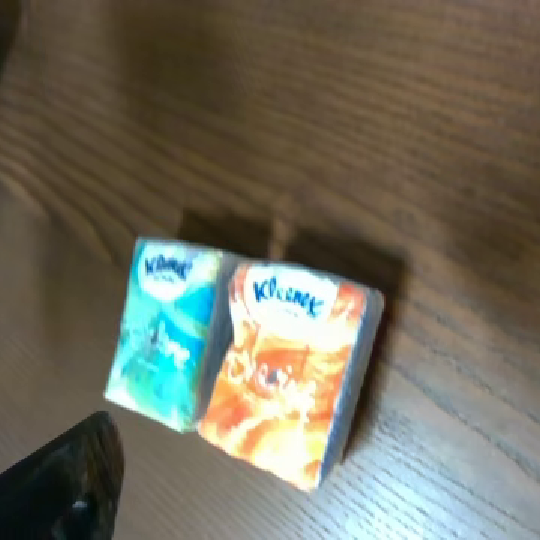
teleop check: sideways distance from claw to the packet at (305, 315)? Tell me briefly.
Estimate: 0.6 cm to the left.
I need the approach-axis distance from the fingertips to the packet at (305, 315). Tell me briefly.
7.5 cm forward.
